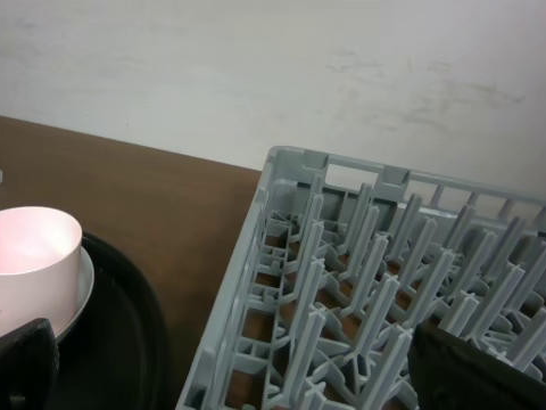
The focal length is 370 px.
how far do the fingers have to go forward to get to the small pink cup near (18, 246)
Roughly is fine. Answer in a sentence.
Looking down the gripper's axis, the fingertips are behind the small pink cup near (18, 246) by 17cm.
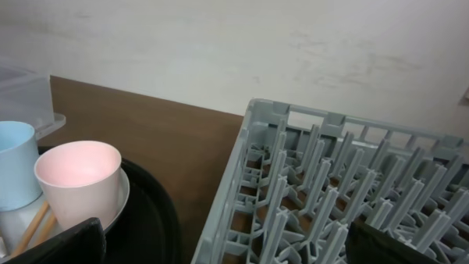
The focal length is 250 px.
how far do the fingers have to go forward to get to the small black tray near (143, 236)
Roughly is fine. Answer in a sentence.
Looking down the gripper's axis, the fingertips are behind the small black tray near (143, 236) by 14cm.
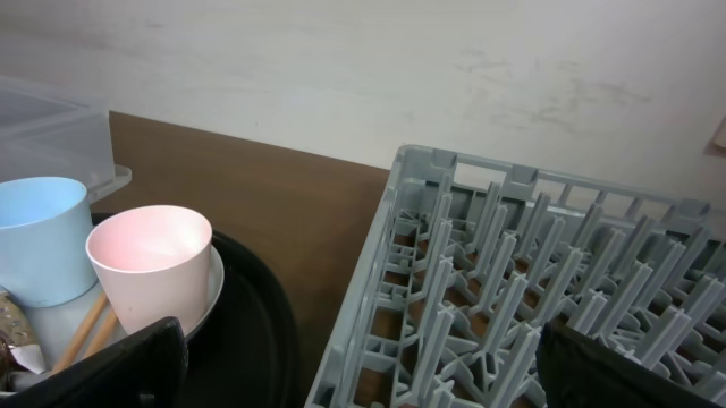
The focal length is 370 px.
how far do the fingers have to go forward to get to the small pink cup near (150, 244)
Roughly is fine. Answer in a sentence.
Looking down the gripper's axis, the fingertips are behind the small pink cup near (150, 244) by 17cm.
